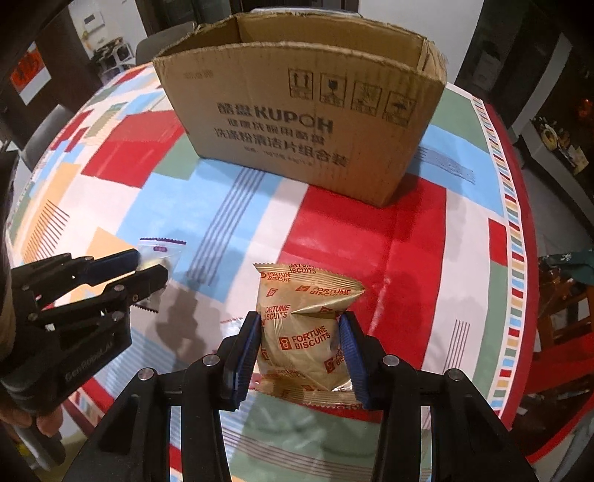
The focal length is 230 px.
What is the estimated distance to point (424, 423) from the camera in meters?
0.149

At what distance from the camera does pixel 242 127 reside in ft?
0.584

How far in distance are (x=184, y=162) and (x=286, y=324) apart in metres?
0.259

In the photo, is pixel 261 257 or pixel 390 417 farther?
pixel 261 257

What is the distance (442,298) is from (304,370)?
160 millimetres

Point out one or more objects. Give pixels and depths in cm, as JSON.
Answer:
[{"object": "gold biscuit bag", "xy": [304, 326], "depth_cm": 10.5}, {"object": "cardboard box", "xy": [297, 111], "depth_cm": 14.3}, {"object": "tablecloth", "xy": [371, 230], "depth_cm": 21.5}]

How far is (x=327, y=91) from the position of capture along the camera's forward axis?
0.386 ft

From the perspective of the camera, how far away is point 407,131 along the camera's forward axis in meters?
0.122

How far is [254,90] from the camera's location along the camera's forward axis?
13.4 centimetres

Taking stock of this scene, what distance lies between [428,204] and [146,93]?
2.116ft

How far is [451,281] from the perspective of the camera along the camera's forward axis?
19.4 centimetres

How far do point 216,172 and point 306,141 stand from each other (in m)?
0.127

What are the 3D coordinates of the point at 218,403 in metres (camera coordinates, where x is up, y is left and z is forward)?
(-0.050, 0.028, 0.062)

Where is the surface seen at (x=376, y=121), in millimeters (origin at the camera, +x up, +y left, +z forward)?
(88, -50, 127)

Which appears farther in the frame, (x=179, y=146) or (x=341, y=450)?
(x=179, y=146)

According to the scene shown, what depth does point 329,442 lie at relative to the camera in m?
0.149

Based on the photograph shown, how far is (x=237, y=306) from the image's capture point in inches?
7.62

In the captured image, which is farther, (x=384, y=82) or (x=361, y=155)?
(x=361, y=155)
